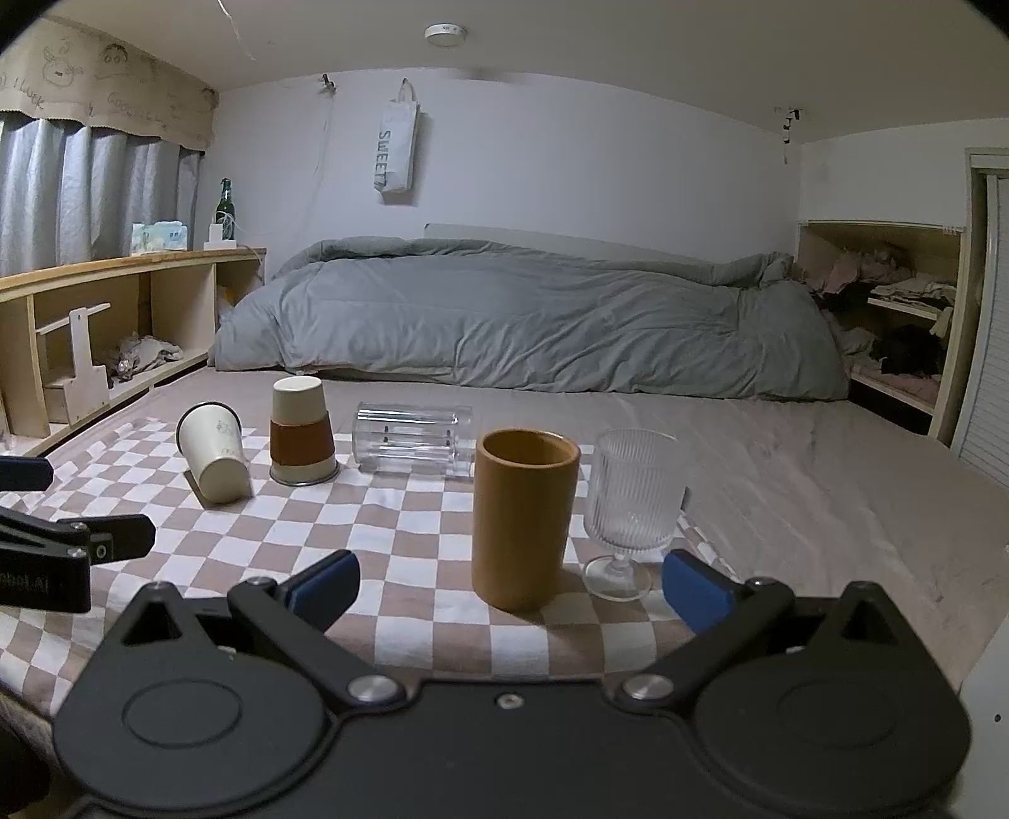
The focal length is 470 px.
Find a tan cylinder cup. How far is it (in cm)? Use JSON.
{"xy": [527, 470], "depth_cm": 29.0}
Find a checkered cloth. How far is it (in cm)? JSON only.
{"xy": [418, 612], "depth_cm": 31.7}
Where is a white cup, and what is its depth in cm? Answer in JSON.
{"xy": [208, 433], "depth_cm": 41.9}
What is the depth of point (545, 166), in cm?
135.9
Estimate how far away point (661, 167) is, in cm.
137.5
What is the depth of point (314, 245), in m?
1.277
